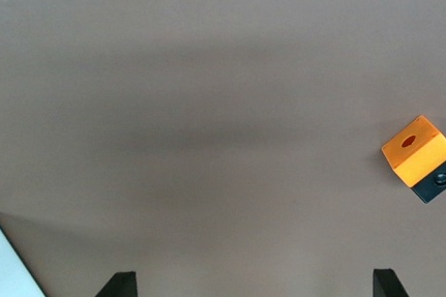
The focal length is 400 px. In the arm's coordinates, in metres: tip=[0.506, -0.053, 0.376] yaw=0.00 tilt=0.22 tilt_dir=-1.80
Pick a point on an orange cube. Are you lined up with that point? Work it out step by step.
Orange cube: at (422, 154)
Spot straight below the gripper: (284, 82)
Error right in the image ≈ 0.166 m
Error up in the image ≈ -0.073 m
Image right, in the arm's axes = (cos(yaw), sin(yaw)) = (cos(0.00), sin(0.00)) = (1.000, 0.000)
Image up, in the arm's axes = (-sin(yaw), cos(yaw)) = (0.000, 1.000)
Move = error right · image right + error up · image up = 0.166 · (1.000, 0.000) + (-0.073) · (0.000, 1.000) = (0.166, -0.073) m
New position = tip + move = (0.506, -0.053) + (0.166, -0.073) = (0.672, -0.126) m
Distance to move = √(0.166² + (-0.073)²) = 0.181 m
Lined up (within 0.02 m)? 0.181 ≥ 0.02, so no
